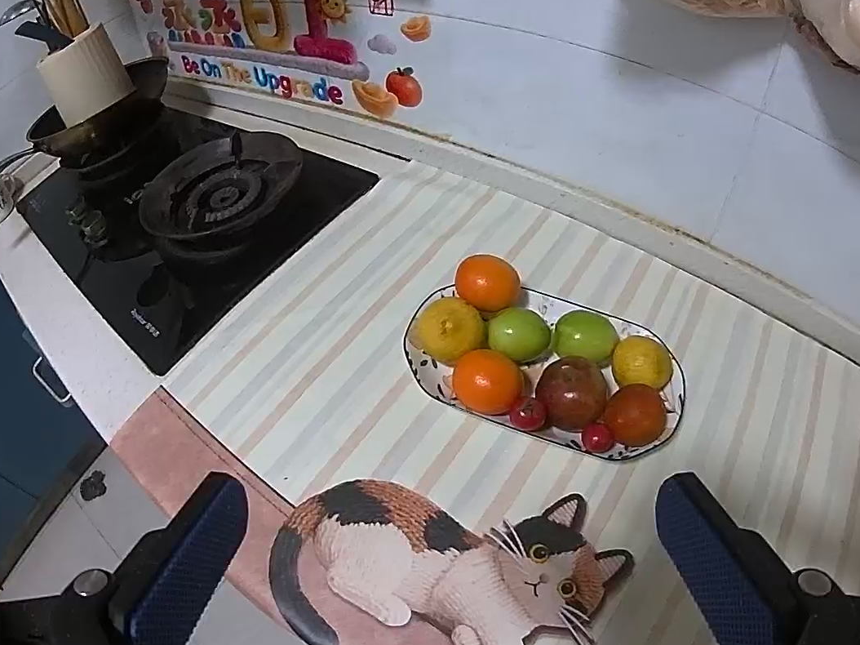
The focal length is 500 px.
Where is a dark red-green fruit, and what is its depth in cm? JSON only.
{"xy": [573, 392], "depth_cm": 41.0}
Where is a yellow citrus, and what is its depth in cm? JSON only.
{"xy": [446, 331], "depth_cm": 44.3}
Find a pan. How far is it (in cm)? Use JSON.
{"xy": [104, 118], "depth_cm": 63.3}
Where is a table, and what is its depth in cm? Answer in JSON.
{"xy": [773, 429], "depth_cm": 44.3}
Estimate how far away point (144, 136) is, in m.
0.735
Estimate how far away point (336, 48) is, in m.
0.643
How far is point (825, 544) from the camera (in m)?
0.360
